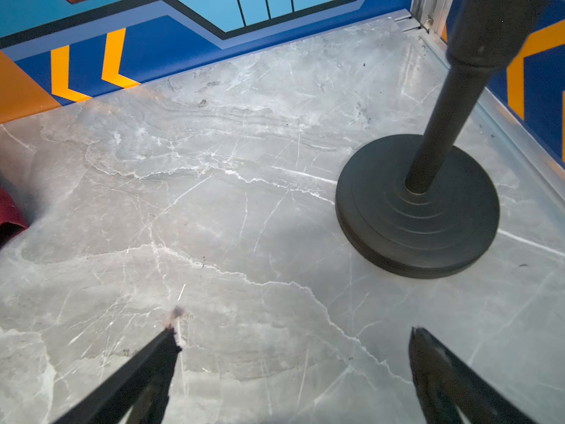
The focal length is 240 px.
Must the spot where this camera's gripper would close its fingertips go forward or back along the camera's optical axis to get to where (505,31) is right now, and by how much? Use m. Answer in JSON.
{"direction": "back", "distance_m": 0.020}

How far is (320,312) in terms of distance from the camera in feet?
0.542

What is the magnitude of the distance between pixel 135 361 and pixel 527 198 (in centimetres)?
25.5

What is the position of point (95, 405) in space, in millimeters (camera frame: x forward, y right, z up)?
(64, -48, -46)

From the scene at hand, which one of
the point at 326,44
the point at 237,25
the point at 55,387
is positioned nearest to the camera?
the point at 55,387

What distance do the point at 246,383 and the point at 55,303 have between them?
0.180 meters

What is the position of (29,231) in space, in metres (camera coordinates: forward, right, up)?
(0.256, -0.260, -0.018)

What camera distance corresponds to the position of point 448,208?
0.526ft

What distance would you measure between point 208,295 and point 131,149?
8.06 inches

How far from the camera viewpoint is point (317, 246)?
7.38 inches

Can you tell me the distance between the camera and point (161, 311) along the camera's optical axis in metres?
0.188

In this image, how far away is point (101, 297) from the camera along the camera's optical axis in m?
0.204

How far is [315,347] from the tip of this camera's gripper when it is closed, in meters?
0.071

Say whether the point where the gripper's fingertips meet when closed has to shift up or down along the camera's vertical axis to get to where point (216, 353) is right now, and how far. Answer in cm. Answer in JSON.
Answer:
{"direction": "down", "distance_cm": 4.1}

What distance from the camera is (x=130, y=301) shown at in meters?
0.197

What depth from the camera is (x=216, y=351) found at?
167 millimetres

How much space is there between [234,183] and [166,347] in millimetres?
159

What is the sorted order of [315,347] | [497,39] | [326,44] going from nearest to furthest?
[497,39]
[315,347]
[326,44]

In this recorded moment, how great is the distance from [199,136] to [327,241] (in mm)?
189

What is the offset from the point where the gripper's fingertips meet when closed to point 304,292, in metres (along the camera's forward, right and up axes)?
(0.077, 0.011, -0.005)

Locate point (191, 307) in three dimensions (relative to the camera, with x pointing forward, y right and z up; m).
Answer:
(0.185, -0.068, -0.067)

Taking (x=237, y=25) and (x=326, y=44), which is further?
(x=237, y=25)

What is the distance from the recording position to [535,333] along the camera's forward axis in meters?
0.136

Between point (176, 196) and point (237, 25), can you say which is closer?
point (176, 196)

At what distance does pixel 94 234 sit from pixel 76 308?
0.064m

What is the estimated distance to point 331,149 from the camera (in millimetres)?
230
